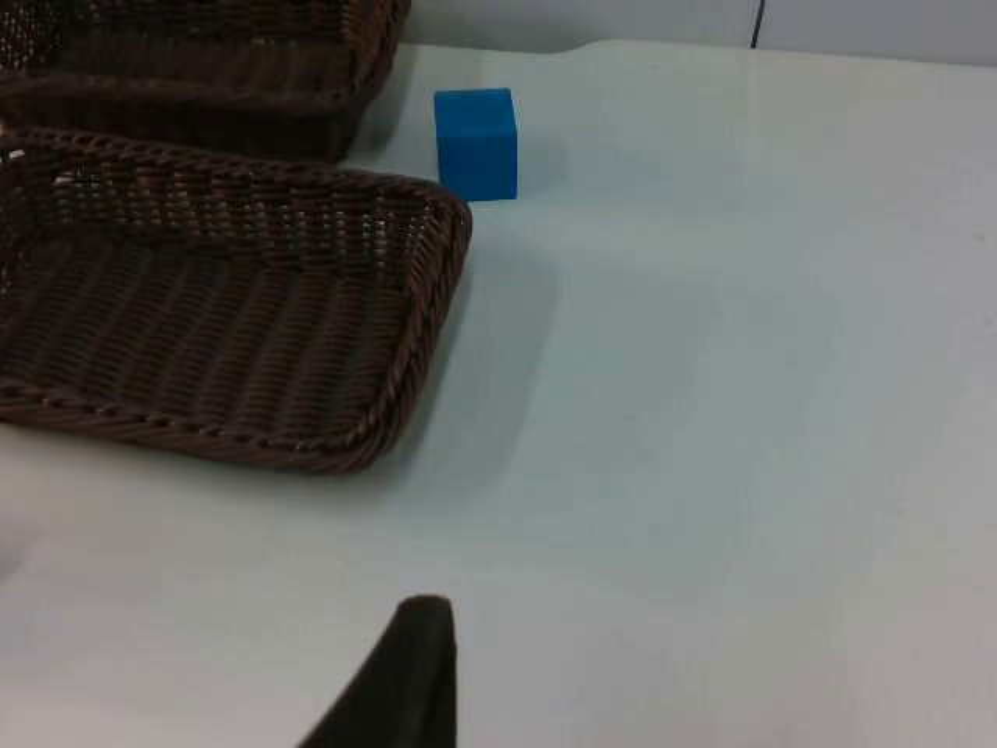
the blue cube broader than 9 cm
no
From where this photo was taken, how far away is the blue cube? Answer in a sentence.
It's about 57.1 cm away.
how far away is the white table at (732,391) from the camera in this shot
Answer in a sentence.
The depth is 50.2 cm.
